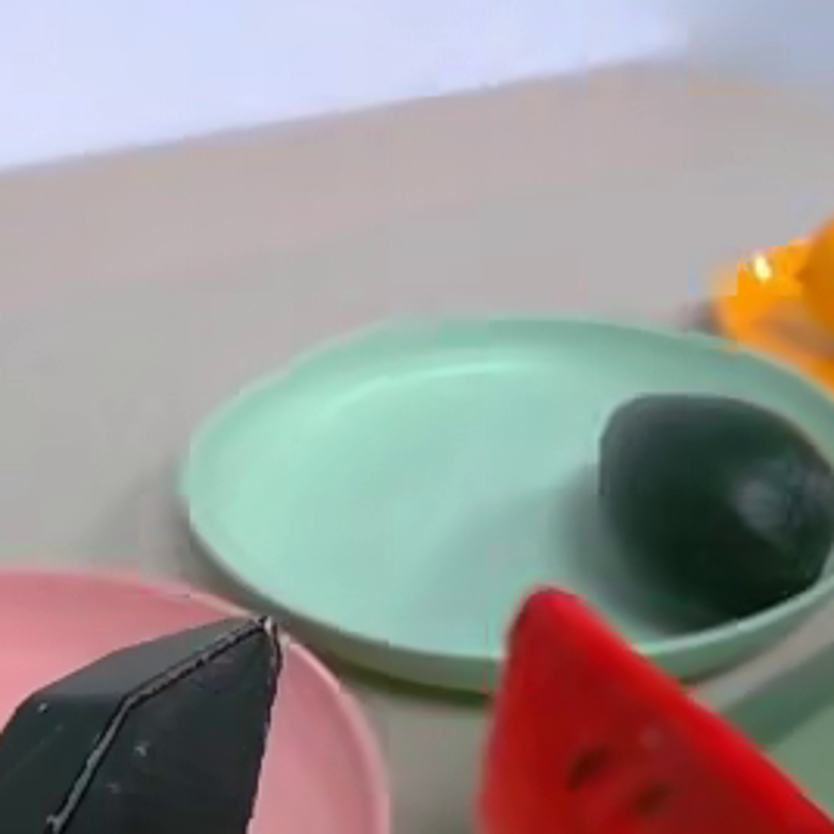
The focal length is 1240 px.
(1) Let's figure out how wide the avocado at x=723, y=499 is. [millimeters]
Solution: 63
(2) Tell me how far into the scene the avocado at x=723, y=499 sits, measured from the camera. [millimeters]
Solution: 291
